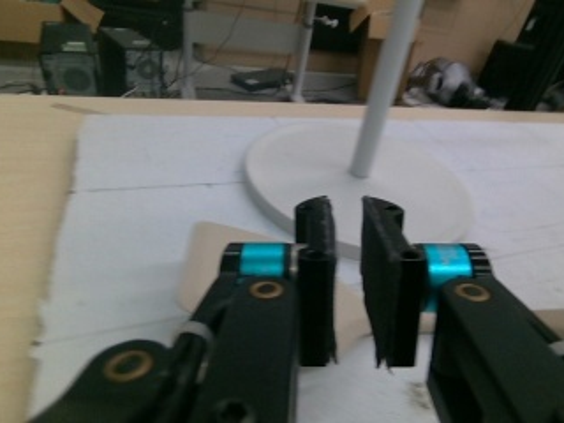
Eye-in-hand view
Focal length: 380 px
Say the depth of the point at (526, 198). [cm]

about 38.4 cm

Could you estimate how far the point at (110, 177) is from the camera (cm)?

about 31.0 cm

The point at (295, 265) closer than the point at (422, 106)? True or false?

true

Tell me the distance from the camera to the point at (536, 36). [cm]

about 299.3 cm

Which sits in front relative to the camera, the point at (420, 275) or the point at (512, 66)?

the point at (420, 275)

